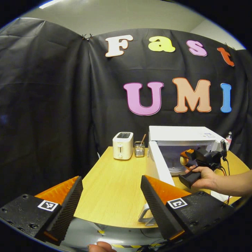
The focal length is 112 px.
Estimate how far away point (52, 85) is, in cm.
57.2
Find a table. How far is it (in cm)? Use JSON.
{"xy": [113, 189], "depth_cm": 44.3}
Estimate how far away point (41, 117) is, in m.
0.519
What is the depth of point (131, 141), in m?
0.702
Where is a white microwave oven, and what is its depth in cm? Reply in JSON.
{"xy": [184, 134], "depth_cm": 46.2}
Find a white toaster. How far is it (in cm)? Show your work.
Position in the image: (123, 145)
Opposite edges: (112, 146), (132, 146)
Size in pixels = 132 - 112 = 20 px
Physical size: about 12.8 cm
Distance = focal length * physical size / size in pixels = 112 * 12.8 / 20 = 71.7 cm
